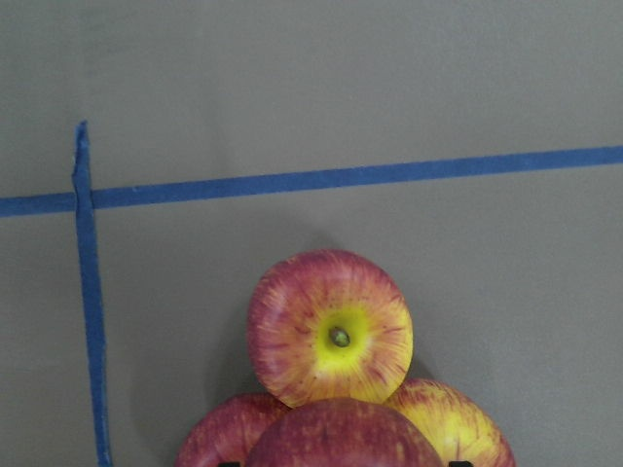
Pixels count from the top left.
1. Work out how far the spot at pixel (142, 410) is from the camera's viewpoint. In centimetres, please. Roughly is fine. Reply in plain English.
The distance between the lens and the spot at pixel (142, 410) is 24 cm.
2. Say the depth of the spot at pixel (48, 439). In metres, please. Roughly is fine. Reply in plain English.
From where the picture was taken, the spot at pixel (48, 439) is about 0.23 m away.
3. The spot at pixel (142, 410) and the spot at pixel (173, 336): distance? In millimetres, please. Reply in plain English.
The direct distance between the spot at pixel (142, 410) and the spot at pixel (173, 336) works out to 42 mm.
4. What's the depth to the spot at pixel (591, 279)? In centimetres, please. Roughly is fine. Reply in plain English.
The spot at pixel (591, 279) sits 25 cm from the camera.
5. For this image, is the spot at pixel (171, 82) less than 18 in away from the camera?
Yes.
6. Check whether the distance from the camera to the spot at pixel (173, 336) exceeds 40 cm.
No.
